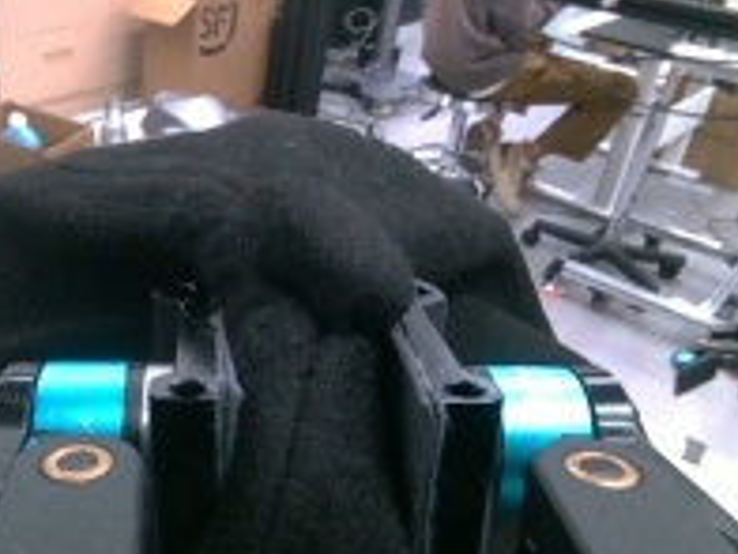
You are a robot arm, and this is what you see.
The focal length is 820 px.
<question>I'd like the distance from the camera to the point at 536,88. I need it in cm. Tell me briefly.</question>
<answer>Looks like 282 centimetres.</answer>
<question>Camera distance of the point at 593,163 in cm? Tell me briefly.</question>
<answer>Approximately 351 centimetres.</answer>
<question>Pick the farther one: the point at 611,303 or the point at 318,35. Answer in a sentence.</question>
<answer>The point at 611,303 is farther.</answer>
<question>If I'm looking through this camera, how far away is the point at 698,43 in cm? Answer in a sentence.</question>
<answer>It's 224 centimetres away.</answer>
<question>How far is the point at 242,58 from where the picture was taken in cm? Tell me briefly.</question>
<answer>Around 347 centimetres.</answer>
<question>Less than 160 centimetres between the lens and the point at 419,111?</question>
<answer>No.</answer>
